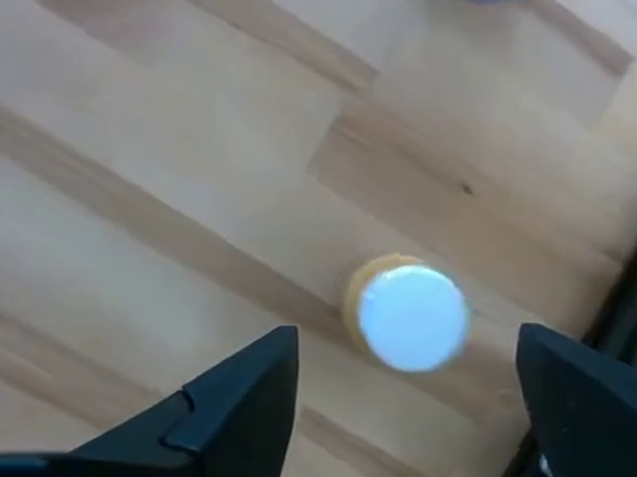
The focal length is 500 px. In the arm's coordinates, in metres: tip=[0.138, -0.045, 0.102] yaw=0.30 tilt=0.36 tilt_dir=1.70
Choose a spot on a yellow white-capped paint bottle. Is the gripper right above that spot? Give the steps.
Yellow white-capped paint bottle: pixel (406, 314)
Spot straight below the gripper: (408, 338)
Error right in the image: about 0.000 m
Error up in the image: about 0.006 m
Image right, in the arm's axes = (cos(yaw), sin(yaw)) = (cos(0.30), sin(0.30)) = (0.955, 0.296)
Image up, in the arm's axes = (-sin(yaw), cos(yaw)) = (-0.296, 0.955)
Move = error right * image right + error up * image up = 0.000 * (0.955, 0.296) + 0.006 * (-0.296, 0.955) = (-0.002, 0.006) m
Goal = tip + move = (0.138, -0.045) + (-0.002, 0.006) = (0.136, -0.039) m
Length of the move = sqrt((-0.002)^2 + 0.006^2) = 0.006 m
Lined up (within 0.02 m)? 0.006 < 0.02, so yes
